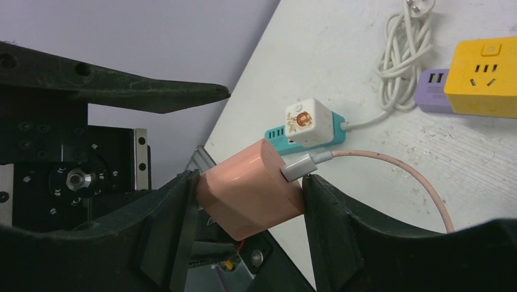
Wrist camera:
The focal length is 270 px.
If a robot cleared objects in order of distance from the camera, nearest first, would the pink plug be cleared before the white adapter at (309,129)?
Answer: yes
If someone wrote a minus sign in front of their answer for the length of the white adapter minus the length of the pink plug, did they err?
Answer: yes
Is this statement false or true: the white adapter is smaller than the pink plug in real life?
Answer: false
